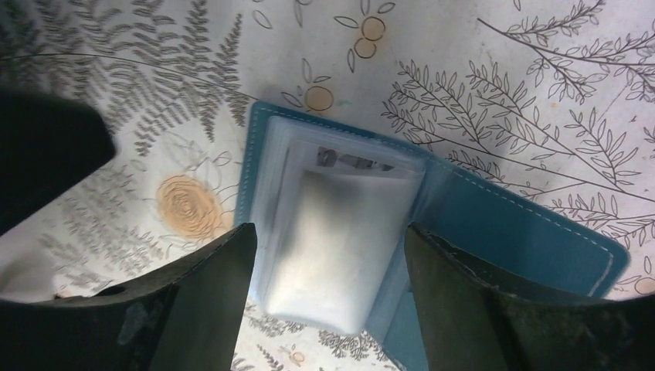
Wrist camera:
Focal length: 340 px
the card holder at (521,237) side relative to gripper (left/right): right
